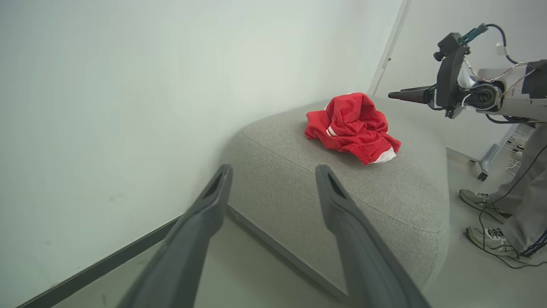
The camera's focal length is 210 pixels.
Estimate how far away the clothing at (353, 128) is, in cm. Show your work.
True span ~ 13.1 cm
Edges: (344, 151), (368, 96)
Span in the image = sqrt((368 - 344)**2 + (151 - 96)**2) = 60 px
Distance = focal length * true span / span in the image = 210 * 13.1 / 60 = 45.9 cm
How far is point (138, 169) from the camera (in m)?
0.460
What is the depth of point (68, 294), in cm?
43.0
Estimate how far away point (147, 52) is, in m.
0.354
